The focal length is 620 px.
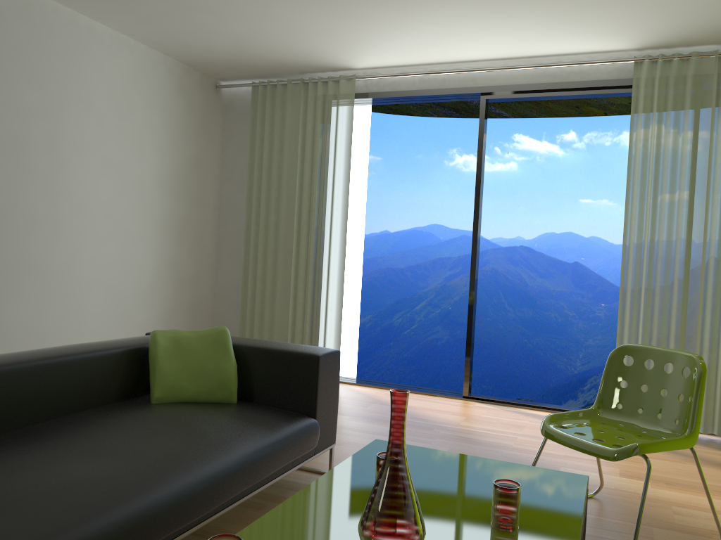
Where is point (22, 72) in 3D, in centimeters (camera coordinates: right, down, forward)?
(-210, -123, 388)

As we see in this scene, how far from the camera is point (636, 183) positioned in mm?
4359

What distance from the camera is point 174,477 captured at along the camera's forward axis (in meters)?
1.95

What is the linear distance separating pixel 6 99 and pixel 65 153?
1.70 ft

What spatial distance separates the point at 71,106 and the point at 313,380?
9.04ft

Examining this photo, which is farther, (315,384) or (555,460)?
(555,460)

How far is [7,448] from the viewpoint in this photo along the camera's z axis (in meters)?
2.06

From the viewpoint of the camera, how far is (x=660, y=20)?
12.6 ft

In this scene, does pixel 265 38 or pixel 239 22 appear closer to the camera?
pixel 239 22

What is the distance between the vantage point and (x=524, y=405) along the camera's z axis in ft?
15.8

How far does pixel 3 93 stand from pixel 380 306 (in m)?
7.96

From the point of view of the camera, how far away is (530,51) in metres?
4.51

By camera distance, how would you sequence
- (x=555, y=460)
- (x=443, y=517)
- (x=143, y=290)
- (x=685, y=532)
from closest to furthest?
(x=443, y=517) → (x=685, y=532) → (x=555, y=460) → (x=143, y=290)

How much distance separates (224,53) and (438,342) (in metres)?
7.34

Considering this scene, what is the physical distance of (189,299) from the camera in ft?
18.1

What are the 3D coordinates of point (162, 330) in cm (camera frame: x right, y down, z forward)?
(-92, 28, 291)

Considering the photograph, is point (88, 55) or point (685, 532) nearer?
point (685, 532)

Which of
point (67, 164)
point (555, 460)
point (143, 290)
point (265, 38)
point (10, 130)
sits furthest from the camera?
point (143, 290)

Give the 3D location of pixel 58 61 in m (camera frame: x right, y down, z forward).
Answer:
(-1.99, -1.38, 4.12)

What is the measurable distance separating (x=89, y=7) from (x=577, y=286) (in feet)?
28.3

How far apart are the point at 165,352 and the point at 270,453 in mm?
756

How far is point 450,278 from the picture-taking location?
1111 cm

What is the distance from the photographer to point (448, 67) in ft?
16.3
